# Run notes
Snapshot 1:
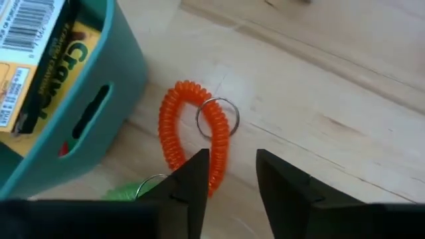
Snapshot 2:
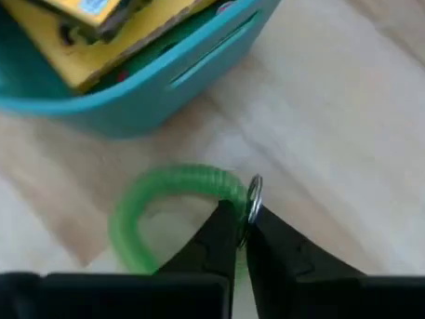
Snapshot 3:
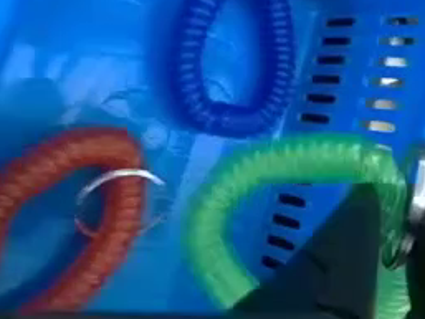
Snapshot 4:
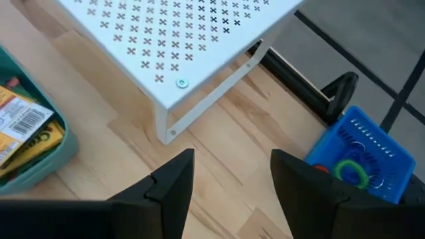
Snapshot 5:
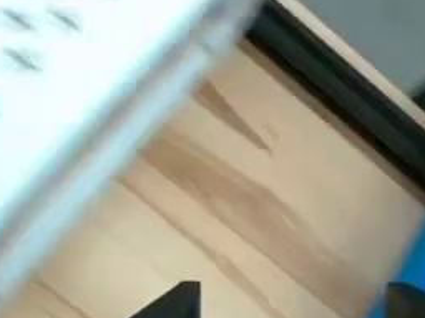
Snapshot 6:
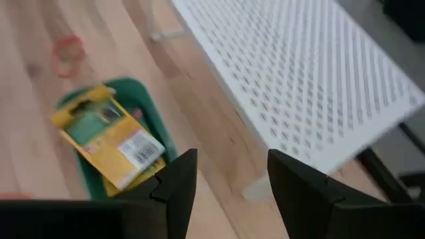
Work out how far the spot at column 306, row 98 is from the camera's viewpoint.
Approximately 21.9 cm
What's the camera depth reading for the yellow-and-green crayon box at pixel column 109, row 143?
Approximately 25.1 cm
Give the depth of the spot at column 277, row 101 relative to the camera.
Approximately 21.0 cm
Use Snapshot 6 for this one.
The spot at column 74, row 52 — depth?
Approximately 33.9 cm
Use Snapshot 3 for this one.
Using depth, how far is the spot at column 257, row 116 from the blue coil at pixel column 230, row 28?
Approximately 2.9 cm
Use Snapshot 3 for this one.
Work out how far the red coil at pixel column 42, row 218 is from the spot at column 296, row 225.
Approximately 7.4 cm
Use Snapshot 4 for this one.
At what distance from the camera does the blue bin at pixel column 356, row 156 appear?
Approximately 33.1 cm
